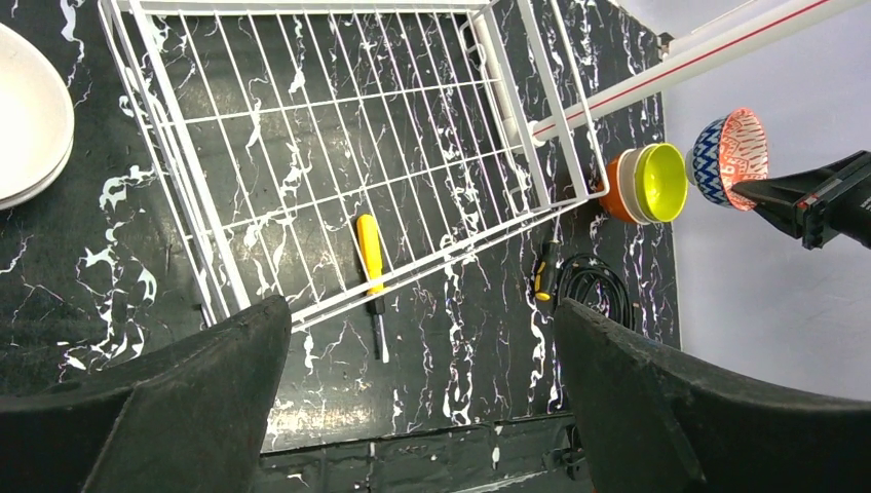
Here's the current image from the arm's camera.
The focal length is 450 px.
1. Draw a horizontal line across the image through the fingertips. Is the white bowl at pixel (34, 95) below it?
no
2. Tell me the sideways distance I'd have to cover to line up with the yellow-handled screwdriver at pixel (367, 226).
5.8 cm to the left
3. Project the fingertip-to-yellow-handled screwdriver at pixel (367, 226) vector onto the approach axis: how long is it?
22.0 cm
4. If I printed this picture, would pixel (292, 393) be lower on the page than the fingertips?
yes
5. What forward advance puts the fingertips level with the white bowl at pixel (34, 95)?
16.8 cm
